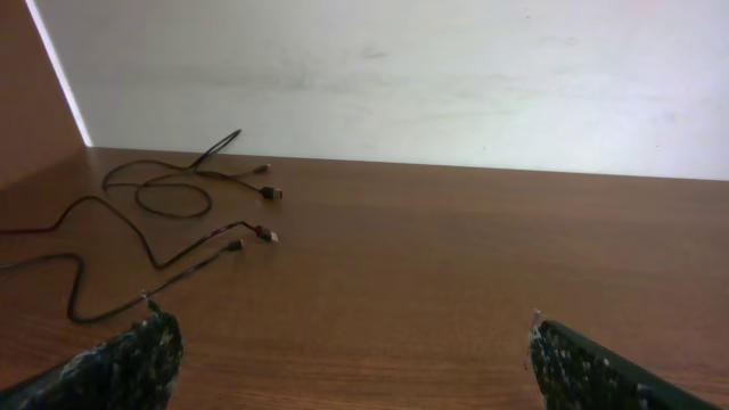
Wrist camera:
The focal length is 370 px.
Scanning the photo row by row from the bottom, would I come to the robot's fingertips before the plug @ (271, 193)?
Yes.
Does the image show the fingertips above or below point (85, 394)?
The fingertips appear above point (85, 394) in the image.
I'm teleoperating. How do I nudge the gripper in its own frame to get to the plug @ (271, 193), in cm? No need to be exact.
Measured from the fingertips in the gripper's frame, the plug @ (271, 193) lies 13 cm to the left, 14 cm down and 39 cm forward.
